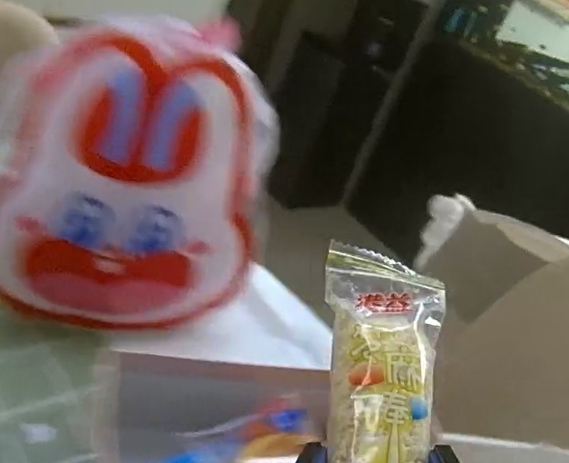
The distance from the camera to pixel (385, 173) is 2381 mm.
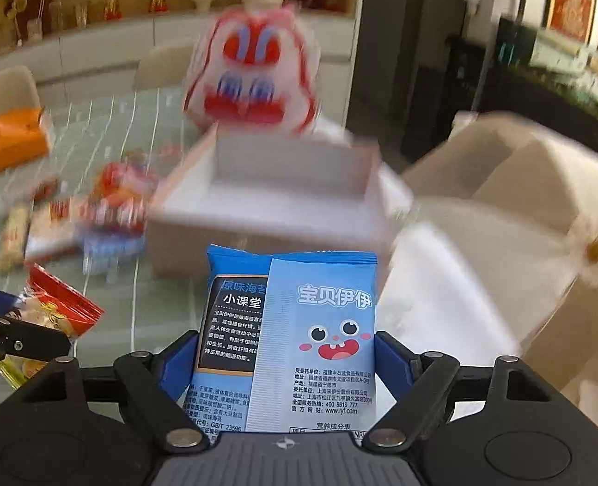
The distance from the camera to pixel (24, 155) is 438 mm.
